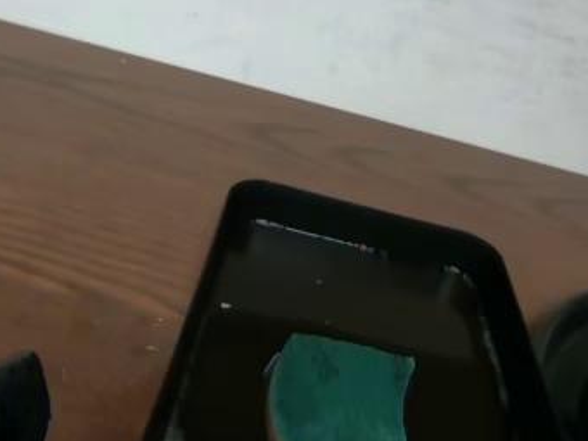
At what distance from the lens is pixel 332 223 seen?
381 millimetres

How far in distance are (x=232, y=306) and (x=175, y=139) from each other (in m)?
0.20

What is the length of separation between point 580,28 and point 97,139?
18.49 inches

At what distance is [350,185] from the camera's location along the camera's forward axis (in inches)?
18.98

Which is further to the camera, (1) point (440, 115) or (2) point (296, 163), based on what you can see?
(1) point (440, 115)

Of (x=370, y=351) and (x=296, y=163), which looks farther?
(x=296, y=163)

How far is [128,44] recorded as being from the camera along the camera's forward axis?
1.927 ft

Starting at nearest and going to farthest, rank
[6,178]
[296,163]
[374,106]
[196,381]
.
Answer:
[196,381] → [6,178] → [296,163] → [374,106]

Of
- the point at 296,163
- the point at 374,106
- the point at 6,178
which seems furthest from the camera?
the point at 374,106

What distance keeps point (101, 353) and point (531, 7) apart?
0.49m

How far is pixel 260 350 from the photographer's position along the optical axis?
306 millimetres

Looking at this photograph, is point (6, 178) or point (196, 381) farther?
point (6, 178)

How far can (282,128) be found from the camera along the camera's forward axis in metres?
0.54

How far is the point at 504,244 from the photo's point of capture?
1.526 ft

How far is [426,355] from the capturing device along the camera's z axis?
33.2cm

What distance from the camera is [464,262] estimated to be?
385 mm

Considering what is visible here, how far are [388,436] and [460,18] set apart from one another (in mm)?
434

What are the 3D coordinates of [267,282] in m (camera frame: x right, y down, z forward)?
(-0.016, 0.038, 0.350)

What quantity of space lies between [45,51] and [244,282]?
1.191ft

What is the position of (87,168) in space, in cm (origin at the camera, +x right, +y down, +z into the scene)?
(-15.1, -3.8, 41.5)

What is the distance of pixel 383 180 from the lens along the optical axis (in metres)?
0.50

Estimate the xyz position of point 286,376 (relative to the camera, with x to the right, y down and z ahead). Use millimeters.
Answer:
(-3, 72, 267)

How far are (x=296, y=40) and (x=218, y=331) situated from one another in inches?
14.22
